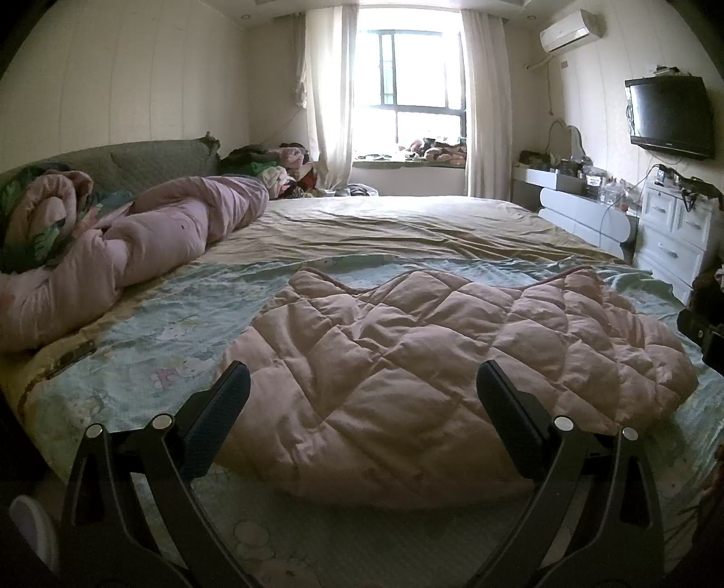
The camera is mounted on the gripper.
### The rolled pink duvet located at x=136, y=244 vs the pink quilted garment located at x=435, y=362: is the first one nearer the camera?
no

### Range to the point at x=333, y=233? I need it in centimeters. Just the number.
96.0

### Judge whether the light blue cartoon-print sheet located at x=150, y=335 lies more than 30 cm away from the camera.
yes

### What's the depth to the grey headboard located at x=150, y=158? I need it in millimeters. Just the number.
1160

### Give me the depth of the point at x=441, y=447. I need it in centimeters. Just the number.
15.2

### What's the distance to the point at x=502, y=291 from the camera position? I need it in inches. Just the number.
12.3

